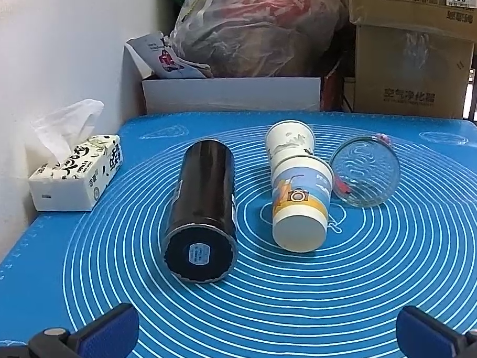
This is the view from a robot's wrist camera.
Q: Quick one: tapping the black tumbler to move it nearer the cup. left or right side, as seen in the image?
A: left
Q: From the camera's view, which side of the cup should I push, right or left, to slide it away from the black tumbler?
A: left
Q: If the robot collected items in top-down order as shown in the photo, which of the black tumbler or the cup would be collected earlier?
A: the cup
